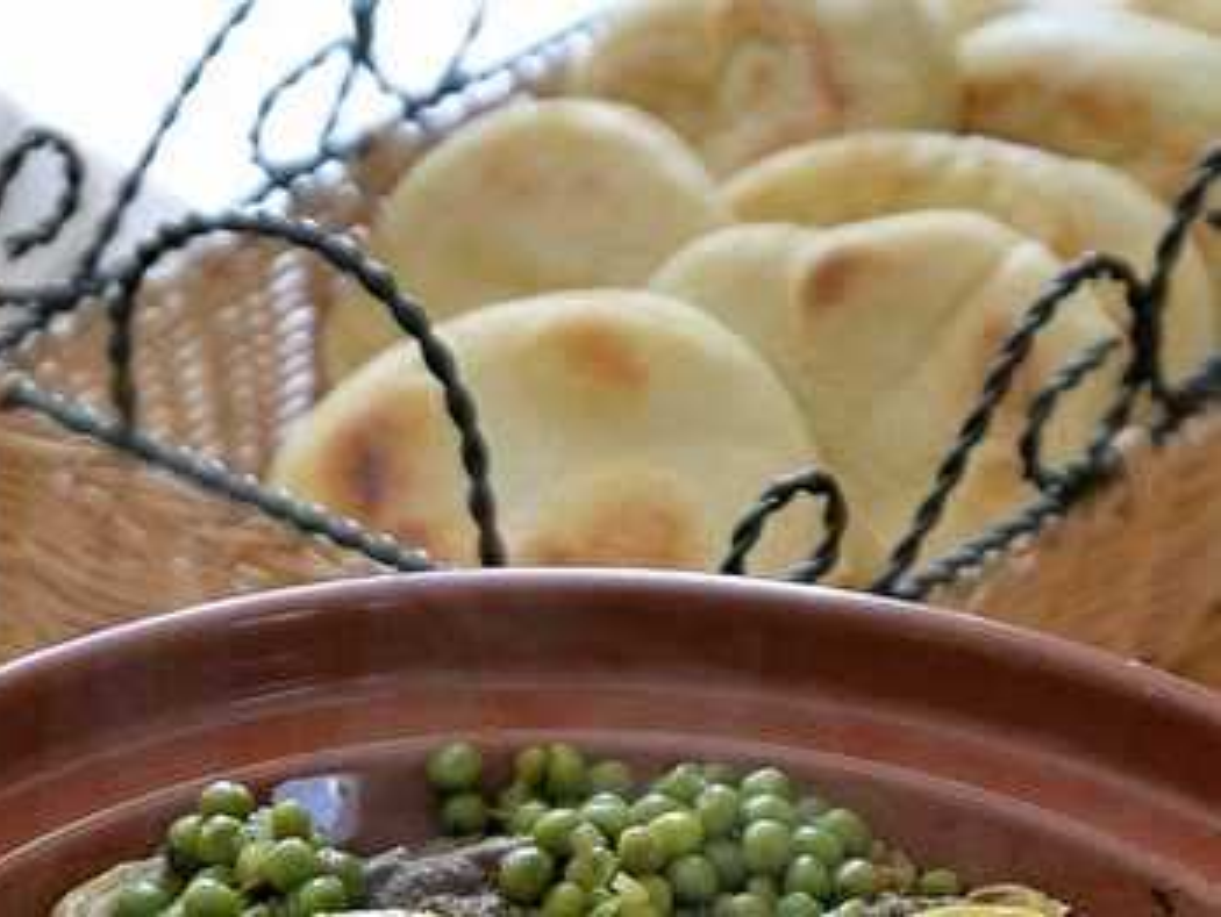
Give me the depth of the basket handle at 364,280. Roughly is fine.
It's 36 inches away.

Along the viewing direction, how far away is the point at 626,64? Roughly is fine.
It's 45 inches away.

Distance of the basket handle at 364,280 relative to the flatbread roll at 570,437? Roughly is fine.
My estimate is 4 inches.

Could you estimate how far the flatbread roll at 570,437 is from the camera? Roughly is fine.
I'd estimate 39 inches.

